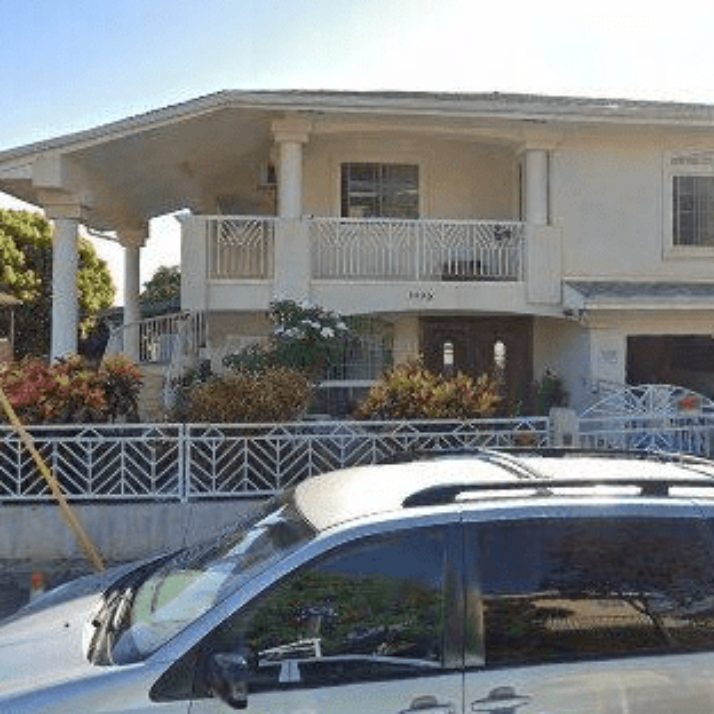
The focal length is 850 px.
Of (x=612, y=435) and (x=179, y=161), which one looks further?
(x=179, y=161)

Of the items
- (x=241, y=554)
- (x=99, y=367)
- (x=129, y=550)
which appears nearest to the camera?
(x=241, y=554)

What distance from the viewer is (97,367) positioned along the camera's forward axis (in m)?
9.27

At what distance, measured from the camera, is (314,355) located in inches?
374

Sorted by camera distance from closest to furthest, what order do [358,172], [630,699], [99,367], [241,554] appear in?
[630,699], [241,554], [99,367], [358,172]

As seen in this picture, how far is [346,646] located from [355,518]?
43 cm

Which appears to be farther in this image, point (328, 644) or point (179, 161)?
point (179, 161)

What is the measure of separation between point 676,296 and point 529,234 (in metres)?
2.11

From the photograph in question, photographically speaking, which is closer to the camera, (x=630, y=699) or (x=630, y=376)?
(x=630, y=699)

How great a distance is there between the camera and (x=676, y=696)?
9.58 feet

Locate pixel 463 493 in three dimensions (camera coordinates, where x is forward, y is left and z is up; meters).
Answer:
(3.17, -0.39, -0.49)

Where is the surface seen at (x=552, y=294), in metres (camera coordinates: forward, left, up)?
(11.64, -2.69, 0.88)

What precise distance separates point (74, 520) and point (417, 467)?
4011 mm

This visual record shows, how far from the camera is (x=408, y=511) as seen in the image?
3.09 metres

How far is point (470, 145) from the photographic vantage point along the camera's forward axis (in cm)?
1289

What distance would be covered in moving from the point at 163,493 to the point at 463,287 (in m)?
5.45

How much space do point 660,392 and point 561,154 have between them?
411 centimetres

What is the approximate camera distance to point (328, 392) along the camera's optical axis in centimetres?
1250

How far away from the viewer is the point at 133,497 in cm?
739

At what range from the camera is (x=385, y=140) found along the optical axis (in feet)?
41.6

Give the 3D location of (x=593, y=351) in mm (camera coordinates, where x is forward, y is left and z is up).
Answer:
(11700, -3262, 100)

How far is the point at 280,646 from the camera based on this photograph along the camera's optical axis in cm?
291

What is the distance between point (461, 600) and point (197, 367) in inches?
387
